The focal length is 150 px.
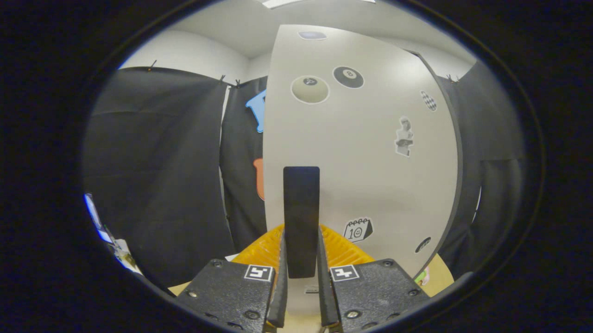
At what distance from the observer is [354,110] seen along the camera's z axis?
6.18 inches

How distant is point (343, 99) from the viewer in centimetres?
15.7

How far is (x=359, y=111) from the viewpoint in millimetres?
157

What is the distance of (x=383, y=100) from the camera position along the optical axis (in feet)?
0.525

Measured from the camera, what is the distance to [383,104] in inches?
6.28

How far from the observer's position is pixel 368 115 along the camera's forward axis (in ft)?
0.517

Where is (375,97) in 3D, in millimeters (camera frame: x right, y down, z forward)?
(101, -110, 159)

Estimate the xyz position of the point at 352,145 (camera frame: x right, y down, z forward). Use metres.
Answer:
(0.056, -0.028, 0.155)

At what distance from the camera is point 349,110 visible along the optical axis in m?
0.157

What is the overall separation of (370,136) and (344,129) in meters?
0.033

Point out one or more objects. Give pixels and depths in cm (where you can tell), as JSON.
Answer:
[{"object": "white shoe cabinet door", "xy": [370, 162], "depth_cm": 15.6}, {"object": "light wooden floor", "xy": [440, 275]}, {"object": "black upright handle", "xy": [301, 208]}]

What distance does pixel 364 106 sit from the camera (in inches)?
6.21
